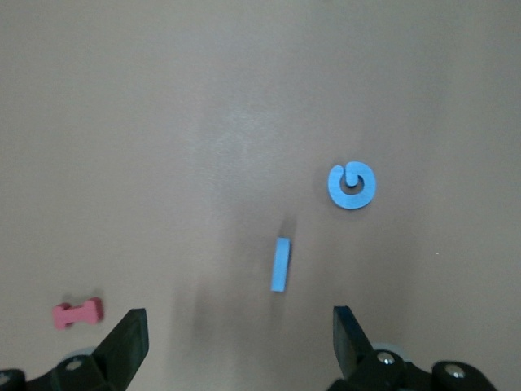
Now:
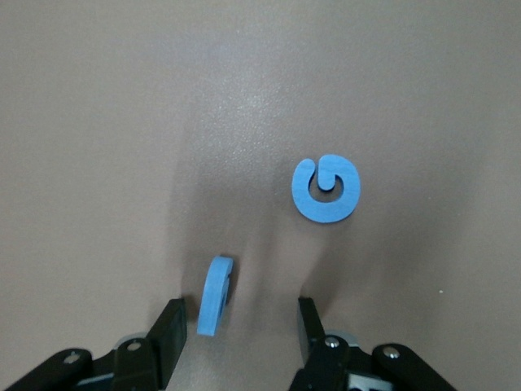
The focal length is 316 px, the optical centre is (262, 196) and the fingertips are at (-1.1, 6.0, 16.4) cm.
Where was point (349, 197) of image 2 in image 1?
[368, 190]
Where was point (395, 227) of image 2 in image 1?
[401, 209]
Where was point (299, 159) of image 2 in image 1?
[331, 165]
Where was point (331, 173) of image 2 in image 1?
[355, 174]
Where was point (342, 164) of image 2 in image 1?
[362, 167]
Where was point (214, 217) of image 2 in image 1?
[266, 209]
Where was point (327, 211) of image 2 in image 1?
[354, 200]
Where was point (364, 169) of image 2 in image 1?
[377, 170]
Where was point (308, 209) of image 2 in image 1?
[341, 200]
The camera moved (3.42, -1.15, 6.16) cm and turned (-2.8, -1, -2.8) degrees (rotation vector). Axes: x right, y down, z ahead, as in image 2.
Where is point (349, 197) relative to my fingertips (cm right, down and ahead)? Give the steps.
Same point in image 1: (368, 190)
Lens distortion: small
Corrected for the turn = (368, 190) rotated by (2.8, 1, 2.8) degrees = (375, 180)
Shift in x = 375 - 349 = 26 px
Pixels from centre = 375 - 262 = 113 px
Depth = (focal length × move right - pixels from centre × move ahead) / shift = (316 × 3.42 - 113 × 6.16) / 26 = (1080.72 - 696.08) / 26 = 384.64 / 26 = 14.8 cm
Right of the camera = (x - centre x) × depth / focal length = (349 - 262) × 14.8 / 316 = 4.1 cm
Down from the camera = (y - centre y) × depth / focal length = (197 - 196) × 14.8 / 316 = 0.0 cm
Offset = (right, down, depth) - fingertips = (4.1, 0.0, 14.8) - (-1.1, 6.0, 16.4) = (5.2, -6.0, -1.6) cm
If I closed now, would that point be between the fingertips? no
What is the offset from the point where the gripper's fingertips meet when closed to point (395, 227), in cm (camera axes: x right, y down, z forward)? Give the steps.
Same point in image 1: (401, 209)
Lens distortion: small
Corrected for the turn = (401, 209) rotated by (2.8, 1, 2.8) degrees = (407, 201)
Shift in y = 201 - 227 = -26 px
Pixels from centre = 201 - 196 = 5 px
Depth = (focal length × move down - pixels from centre × move ahead) / shift = (316 × (-1.15) - 5 × 6.16) / (-26) = (-363.4 - 30.8) / (-26) = -394.2 / (-26) = 15.2 cm
Right of the camera = (x - centre x) × depth / focal length = (395 - 262) × 15.2 / 316 = 6.4 cm
Down from the camera = (y - centre y) × depth / focal length = (227 - 196) × 15.2 / 316 = 1.5 cm
Offset = (right, down, depth) - fingertips = (6.4, 1.5, 15.2) - (-1.1, 6.0, 16.4) = (7.5, -4.5, -1.2) cm
If I closed now, would that point be between the fingertips? no
